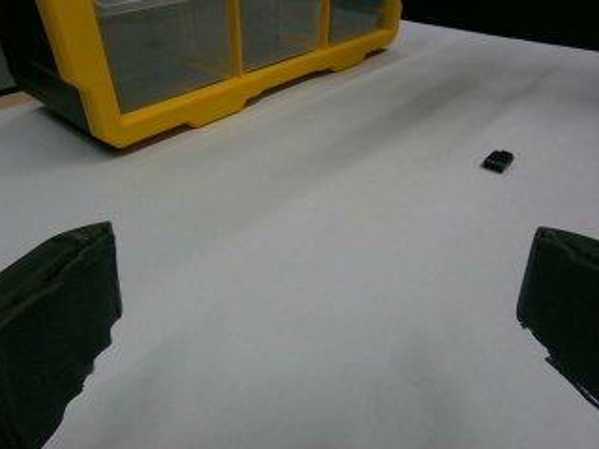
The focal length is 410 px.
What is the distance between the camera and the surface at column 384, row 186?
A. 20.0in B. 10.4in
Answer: B
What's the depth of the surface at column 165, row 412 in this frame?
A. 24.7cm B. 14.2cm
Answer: B
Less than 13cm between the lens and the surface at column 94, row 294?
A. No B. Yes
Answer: B
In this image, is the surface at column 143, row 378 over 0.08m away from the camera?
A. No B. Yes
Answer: B
